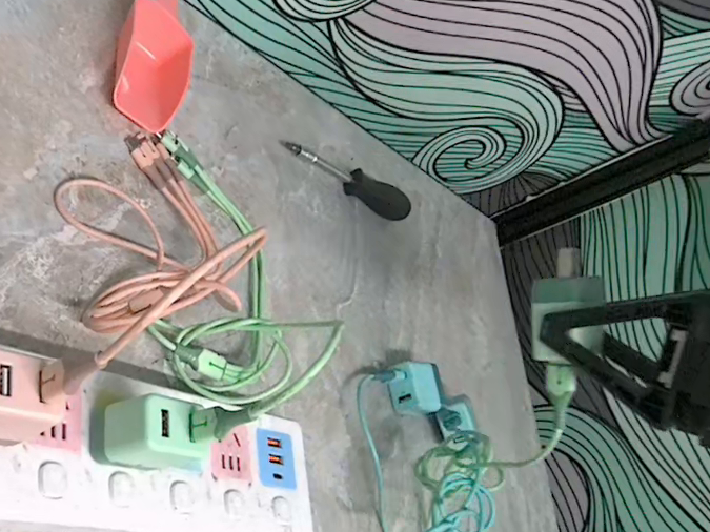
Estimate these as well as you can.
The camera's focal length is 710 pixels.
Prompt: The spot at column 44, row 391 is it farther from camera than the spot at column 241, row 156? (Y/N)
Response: N

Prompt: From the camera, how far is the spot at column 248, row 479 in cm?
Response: approx. 41.6 centimeters

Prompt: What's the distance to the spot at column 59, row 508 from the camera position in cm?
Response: approx. 29.7 centimeters

